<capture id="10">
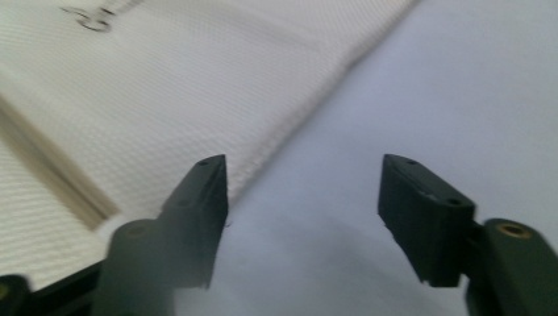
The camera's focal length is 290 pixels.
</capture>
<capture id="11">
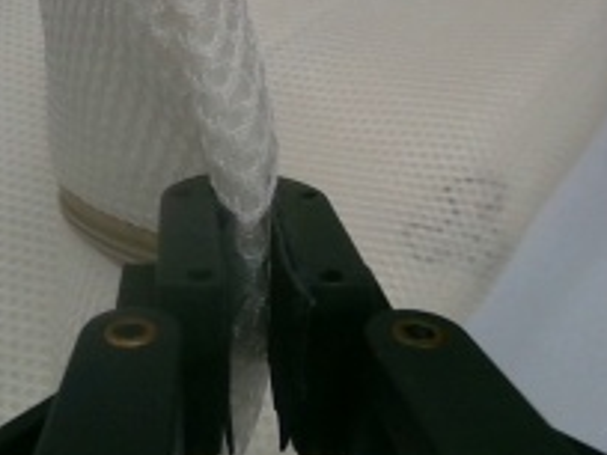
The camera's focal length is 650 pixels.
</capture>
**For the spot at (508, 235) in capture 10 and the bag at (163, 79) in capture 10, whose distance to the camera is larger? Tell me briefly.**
That's the bag at (163, 79) in capture 10.

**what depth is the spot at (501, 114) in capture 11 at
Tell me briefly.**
Looks like 28.5 centimeters.

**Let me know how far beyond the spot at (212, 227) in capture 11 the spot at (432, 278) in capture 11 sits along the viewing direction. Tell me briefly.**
Estimated 14.4 centimeters.

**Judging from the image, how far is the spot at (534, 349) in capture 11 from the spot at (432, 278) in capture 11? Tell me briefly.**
They're about 4.2 centimeters apart.

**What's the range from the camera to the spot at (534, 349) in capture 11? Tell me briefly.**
Roughly 24.3 centimeters.

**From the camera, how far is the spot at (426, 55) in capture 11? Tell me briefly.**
I'd estimate 29.1 centimeters.

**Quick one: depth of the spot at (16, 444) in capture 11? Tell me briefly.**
6.3 centimeters from the camera.

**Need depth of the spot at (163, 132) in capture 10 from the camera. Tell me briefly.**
I'd say 16.5 centimeters.

